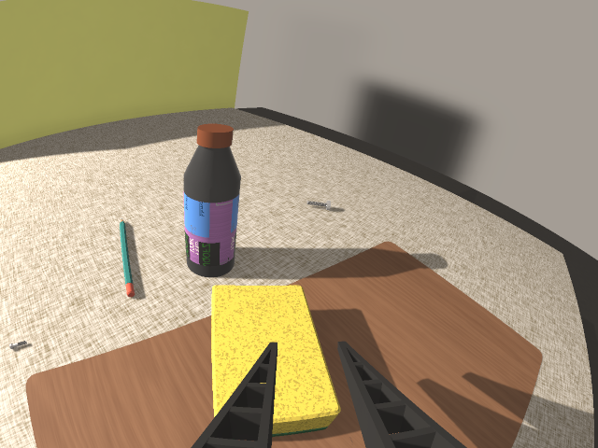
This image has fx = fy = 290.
Along the camera's viewing axis, the bolt at (17,344) is 14.3 cm out.
Between point (454,248) and the sponge at (298,353), the one closer to the camera is the sponge at (298,353).
By my estimate, the pencil at (126,260) is 25.7 cm from the camera.
Comparing how far the bottle at (211,203) and point (510,273) are from the camera, the nearer is the bottle at (211,203).
Measured in 3D, the distance from the bolt at (17,344) to the bottle at (211,203) is 21.6 cm.
